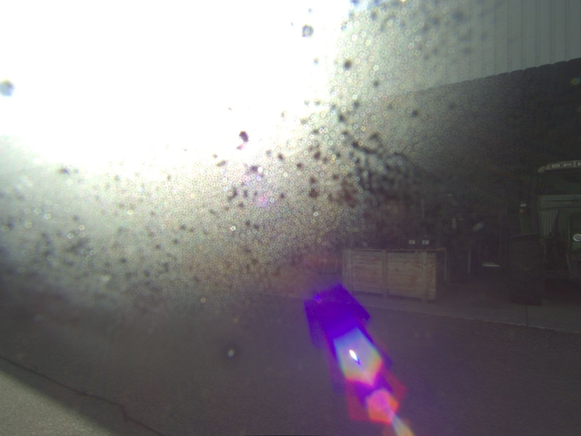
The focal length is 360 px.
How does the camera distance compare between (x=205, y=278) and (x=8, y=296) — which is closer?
(x=8, y=296)

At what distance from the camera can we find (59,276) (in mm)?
10730

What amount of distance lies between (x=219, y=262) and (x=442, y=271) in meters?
6.62

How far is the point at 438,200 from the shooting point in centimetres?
1172

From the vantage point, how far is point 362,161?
55.5 feet

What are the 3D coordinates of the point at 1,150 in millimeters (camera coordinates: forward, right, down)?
(16742, -13745, -3081)

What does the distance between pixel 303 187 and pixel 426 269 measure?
54.8 feet

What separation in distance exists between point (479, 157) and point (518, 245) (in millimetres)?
9503

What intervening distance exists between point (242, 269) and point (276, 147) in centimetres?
437

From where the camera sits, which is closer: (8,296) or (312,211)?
(8,296)

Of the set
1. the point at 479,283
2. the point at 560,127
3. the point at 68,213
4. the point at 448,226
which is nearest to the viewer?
the point at 479,283

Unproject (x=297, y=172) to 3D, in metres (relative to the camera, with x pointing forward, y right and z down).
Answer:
(19.73, 0.40, -2.39)

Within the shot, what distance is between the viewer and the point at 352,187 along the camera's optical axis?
22408 millimetres

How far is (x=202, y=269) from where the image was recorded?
11372 mm

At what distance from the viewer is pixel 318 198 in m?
23.8

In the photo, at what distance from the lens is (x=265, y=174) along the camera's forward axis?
2055 centimetres

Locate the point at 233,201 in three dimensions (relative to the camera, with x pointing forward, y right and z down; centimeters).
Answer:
(2782, -449, -124)

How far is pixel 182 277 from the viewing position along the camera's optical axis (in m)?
9.59

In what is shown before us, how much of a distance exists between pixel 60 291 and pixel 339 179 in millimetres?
12659

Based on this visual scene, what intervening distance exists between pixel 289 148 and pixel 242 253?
4391 mm

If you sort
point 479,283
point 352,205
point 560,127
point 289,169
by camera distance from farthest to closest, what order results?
1. point 352,205
2. point 289,169
3. point 560,127
4. point 479,283

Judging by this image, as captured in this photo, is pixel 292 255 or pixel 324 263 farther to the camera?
pixel 292 255

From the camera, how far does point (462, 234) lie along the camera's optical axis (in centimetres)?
1170
